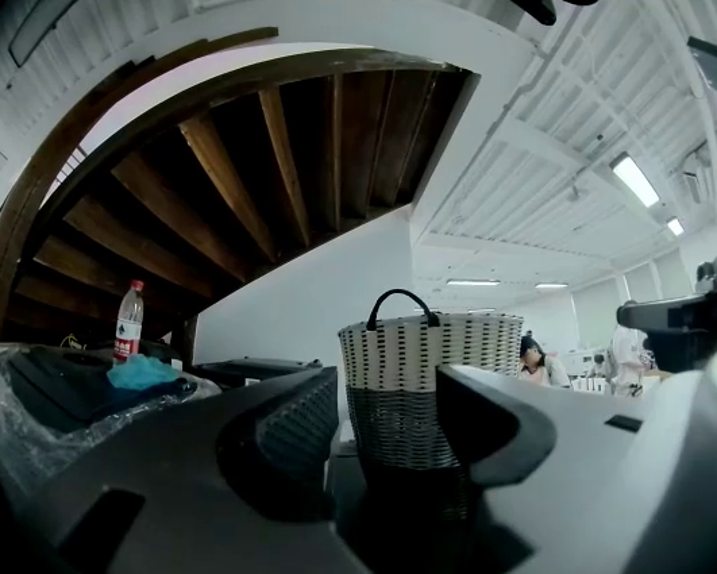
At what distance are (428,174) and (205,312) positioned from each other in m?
2.104

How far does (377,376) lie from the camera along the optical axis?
1.246 feet

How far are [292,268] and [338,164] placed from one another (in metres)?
0.908

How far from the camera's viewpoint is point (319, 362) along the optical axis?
1232mm

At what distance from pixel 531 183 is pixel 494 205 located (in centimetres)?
48.1

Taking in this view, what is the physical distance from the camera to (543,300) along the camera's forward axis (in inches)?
184.71

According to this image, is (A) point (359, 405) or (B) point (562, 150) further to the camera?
(B) point (562, 150)

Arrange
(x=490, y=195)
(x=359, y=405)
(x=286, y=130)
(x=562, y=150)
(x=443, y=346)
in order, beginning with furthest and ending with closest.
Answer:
(x=490, y=195), (x=562, y=150), (x=286, y=130), (x=359, y=405), (x=443, y=346)

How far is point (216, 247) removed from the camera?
1.114 metres

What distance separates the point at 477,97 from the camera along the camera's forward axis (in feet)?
2.260

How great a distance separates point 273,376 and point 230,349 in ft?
2.690

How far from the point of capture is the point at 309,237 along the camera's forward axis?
1601 mm

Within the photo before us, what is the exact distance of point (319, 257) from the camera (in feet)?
5.485

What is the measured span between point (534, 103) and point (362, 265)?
183.4 cm

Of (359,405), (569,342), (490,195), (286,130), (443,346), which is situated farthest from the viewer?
(569,342)

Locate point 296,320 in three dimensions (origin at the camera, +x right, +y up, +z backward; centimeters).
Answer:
(-48.9, -26.8, -159.4)

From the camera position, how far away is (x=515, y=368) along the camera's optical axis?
345 millimetres

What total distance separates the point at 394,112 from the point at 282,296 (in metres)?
1.495

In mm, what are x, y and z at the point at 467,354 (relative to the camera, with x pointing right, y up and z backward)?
(190, -124, -323)

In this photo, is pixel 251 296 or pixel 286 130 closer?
pixel 286 130

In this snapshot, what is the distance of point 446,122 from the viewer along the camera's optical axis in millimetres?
1003

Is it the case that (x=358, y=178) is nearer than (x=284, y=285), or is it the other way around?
(x=358, y=178)

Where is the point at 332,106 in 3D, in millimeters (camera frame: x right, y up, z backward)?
(-128, 734, -651)
